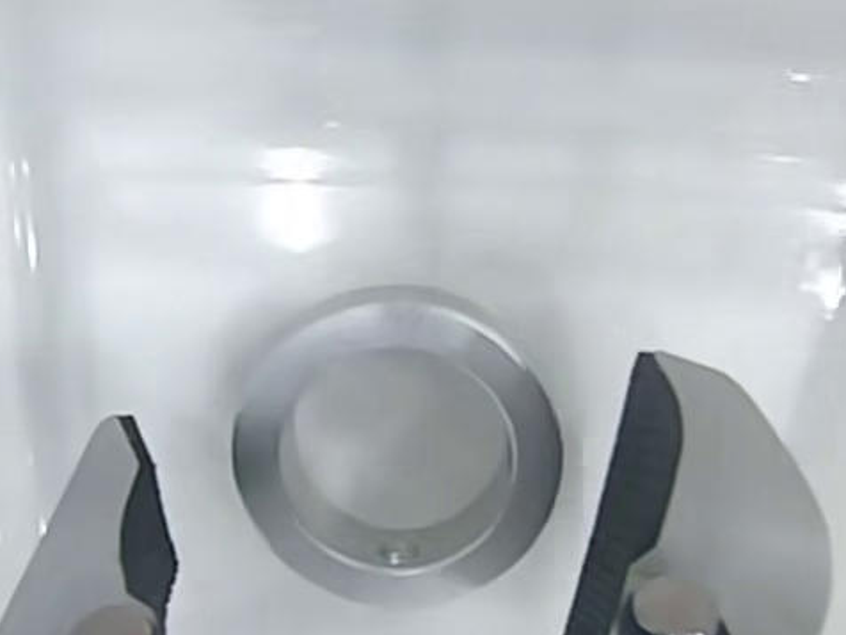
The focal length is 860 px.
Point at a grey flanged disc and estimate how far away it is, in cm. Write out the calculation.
Location: (365, 559)
Opposite edges: (306, 315), (483, 582)
Size in the image = √((483 − 306)² + (582 − 315)²) = 320 px
Physical size ≈ 5.3 cm
Depth = focal length × physical size / size in the image = 860 × 5.3 / 320 = 14.2 cm
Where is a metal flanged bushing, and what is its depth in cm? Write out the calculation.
Location: (397, 436)
Opposite edges: (321, 308), (467, 587)
Size in the image = √((467 − 321)² + (587 − 308)²) = 315 px
Physical size ≈ 5.2 cm
Depth = focal length × physical size / size in the image = 860 × 5.2 / 315 = 14.2 cm
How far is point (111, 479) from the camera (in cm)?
10.9
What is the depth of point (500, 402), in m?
0.135
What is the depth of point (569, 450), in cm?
14.4
